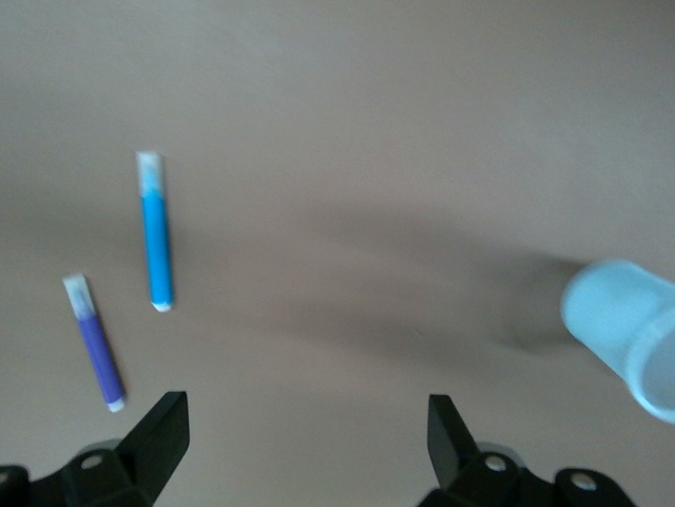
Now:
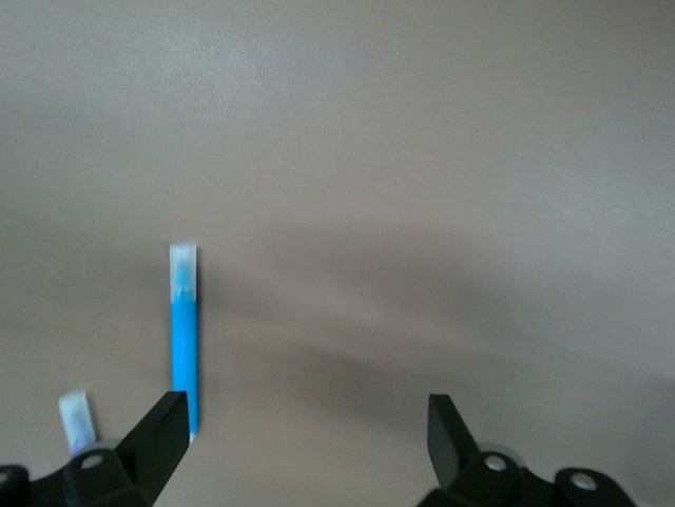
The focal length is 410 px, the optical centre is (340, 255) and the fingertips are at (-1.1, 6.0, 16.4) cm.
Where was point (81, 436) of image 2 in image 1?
[83, 307]
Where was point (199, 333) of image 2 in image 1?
[168, 227]
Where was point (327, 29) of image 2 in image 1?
out of view
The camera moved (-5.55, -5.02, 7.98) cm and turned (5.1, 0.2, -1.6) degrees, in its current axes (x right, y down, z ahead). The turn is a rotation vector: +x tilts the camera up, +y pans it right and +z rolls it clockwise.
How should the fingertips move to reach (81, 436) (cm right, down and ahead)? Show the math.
Same point in image 1: (83, 307)
Lens distortion: small
Corrected for the turn = (83, 307) rotated by (-5.1, -0.2, 1.6) degrees = (75, 337)
Parallax in y = 337 - 436 = -99 px
Pixels from centre = 337 - 255 = 82 px
Depth = (focal length * move down - pixels from centre * move ahead) / parallax = (410 * (-5.02) - 82 * 7.98) / (-99) = (-2058.2 - 654.36) / (-99) = -2712.56 / (-99) = 27.4 cm
Right of the camera: about -17.5 cm
Down from the camera: about 12.3 cm
From the fingertips = (right, down, depth) - fingertips = (-17.5, 12.3, 27.4) - (-1.1, 6.0, 16.4) = (-16.4, 6.3, 11.0) cm
Is that point where the fingertips would close? no
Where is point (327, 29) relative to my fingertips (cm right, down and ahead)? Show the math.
Same point in image 1: out of view, so can't triangulate
Estimated depth: about 22.6 cm
Right of the camera = (x - centre x) * depth / focal length = (327 - 340) * 22.6 / 410 = -0.7 cm
Down from the camera = (y - centre y) * depth / focal length = (29 - 255) * 22.6 / 410 = -12.5 cm
From the fingertips = (right, down, depth) - fingertips = (-0.7, -12.5, 22.6) - (-1.1, 6.0, 16.4) = (0.4, -18.5, 6.2) cm
Is that point where the fingertips would close? no
